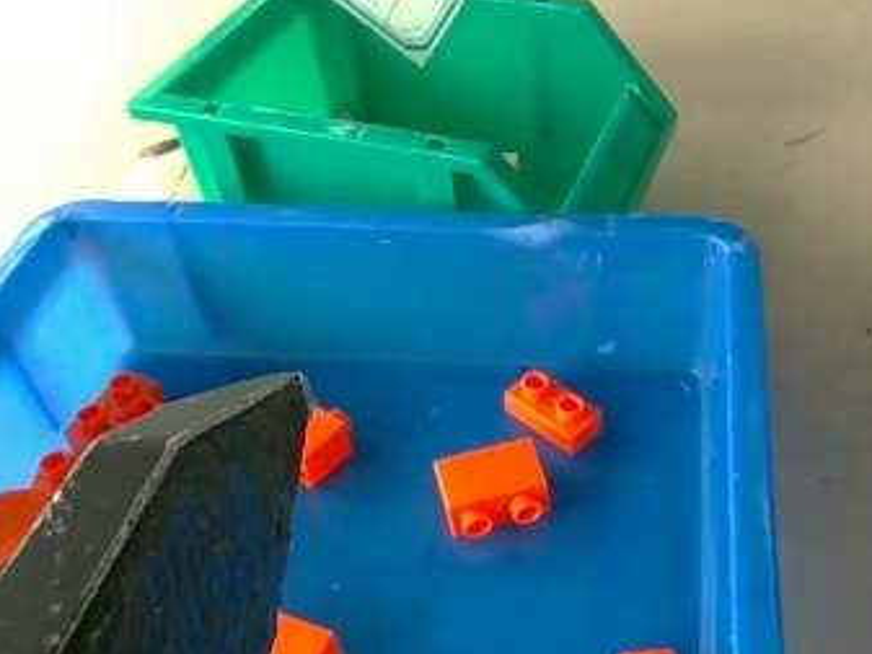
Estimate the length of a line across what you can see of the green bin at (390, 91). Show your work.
Physical size ≈ 18.6 cm
Endpoints: (152, 84), (666, 101)
Size in the image = √((666 - 152)² + (101 - 84)²) = 514 px
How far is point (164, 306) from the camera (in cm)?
34.3
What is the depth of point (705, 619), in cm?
27.1
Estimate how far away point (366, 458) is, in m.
0.317
